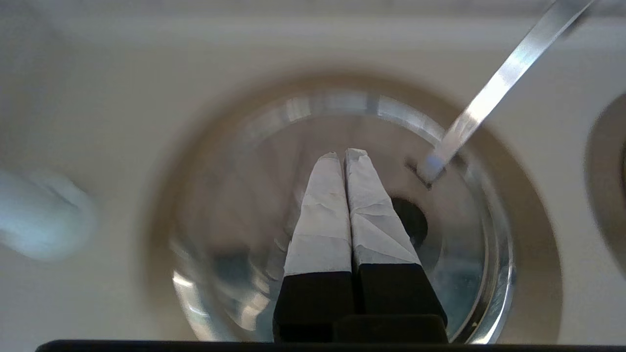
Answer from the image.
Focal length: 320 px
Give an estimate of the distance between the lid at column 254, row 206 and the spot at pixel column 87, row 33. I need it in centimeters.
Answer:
26.6 centimeters
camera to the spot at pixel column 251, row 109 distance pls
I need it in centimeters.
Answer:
31.6 centimeters
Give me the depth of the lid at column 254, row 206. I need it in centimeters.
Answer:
27.9 centimeters
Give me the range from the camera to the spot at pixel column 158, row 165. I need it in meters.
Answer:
0.286 meters
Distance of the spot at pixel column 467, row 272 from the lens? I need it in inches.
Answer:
10.2 inches
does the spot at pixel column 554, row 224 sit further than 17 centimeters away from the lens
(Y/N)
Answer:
Y
